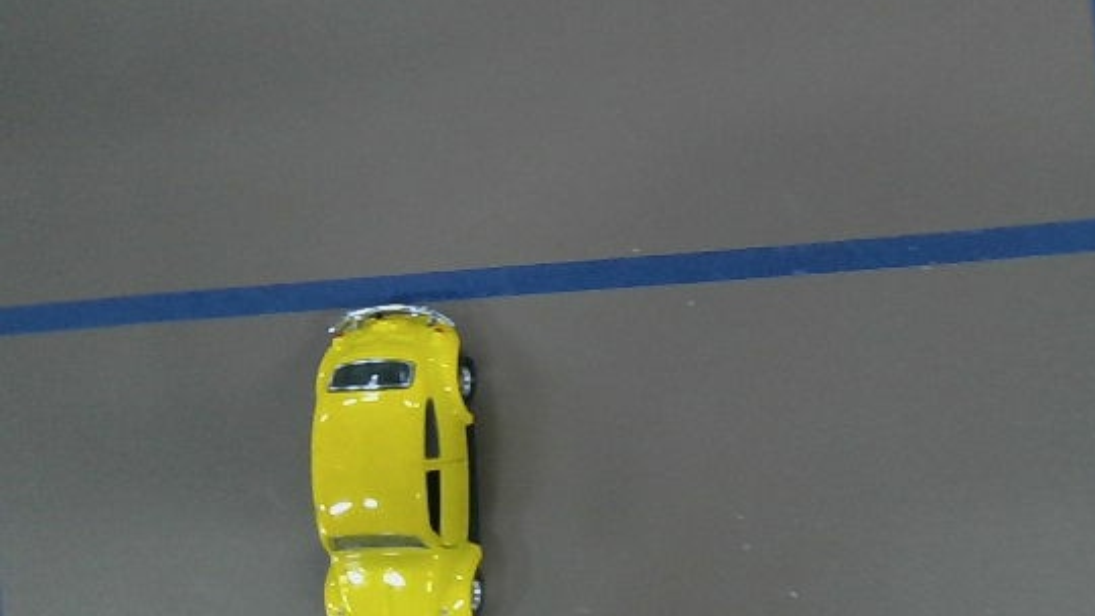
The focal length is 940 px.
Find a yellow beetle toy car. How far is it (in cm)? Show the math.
Pixel: (394, 477)
Endpoints: (312, 486), (475, 479)
Size in the image = sqrt((475 - 312)^2 + (486 - 479)^2) = 163 px
Real size: about 5.1 cm
Depth = focal length * real size / size in the image = 940 * 5.1 / 163 = 29.4 cm
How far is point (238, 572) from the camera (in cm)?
32.9
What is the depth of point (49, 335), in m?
0.338
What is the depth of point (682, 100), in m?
0.316
